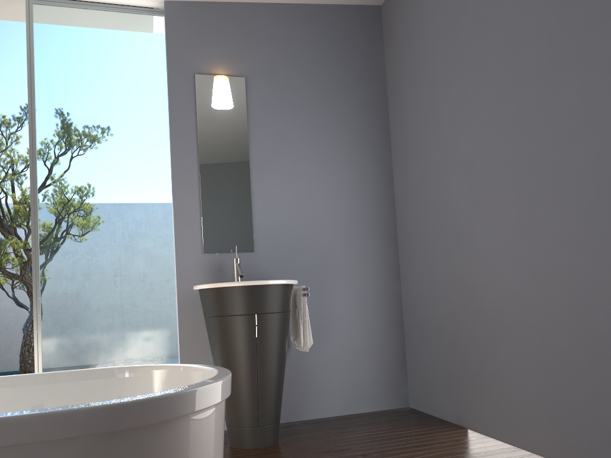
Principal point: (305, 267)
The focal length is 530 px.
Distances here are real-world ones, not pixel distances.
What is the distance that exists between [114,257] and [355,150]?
1.92 m

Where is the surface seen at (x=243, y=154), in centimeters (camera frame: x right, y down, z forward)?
(-44, -80, 376)

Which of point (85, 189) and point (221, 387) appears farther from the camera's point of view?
point (85, 189)

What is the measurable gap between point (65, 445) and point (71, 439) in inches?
0.7

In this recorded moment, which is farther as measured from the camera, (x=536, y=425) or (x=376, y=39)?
(x=376, y=39)

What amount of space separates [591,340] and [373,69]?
2.70 m

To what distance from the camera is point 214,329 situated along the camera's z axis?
3.09 meters

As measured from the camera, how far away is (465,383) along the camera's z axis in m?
3.26

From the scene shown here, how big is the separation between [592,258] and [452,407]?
1493mm

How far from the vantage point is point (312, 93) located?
396 cm

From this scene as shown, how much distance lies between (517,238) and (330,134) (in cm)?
174

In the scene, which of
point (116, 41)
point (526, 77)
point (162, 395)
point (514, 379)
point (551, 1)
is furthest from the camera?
point (116, 41)

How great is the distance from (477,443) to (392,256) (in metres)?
1.57

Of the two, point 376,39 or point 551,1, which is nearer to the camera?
point 551,1

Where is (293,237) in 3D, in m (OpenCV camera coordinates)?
(-0.09, -0.22, 3.83)

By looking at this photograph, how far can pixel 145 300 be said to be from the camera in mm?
3615

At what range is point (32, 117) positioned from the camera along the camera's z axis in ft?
11.5

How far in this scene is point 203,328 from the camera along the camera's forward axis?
3.60m

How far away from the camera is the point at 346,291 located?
3914 mm

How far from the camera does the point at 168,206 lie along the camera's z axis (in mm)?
3709

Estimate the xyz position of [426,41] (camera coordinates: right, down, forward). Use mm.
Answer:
(816, -1518, 3546)

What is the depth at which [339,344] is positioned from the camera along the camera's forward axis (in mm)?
3865

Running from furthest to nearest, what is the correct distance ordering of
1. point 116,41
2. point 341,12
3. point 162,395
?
point 341,12 > point 116,41 > point 162,395
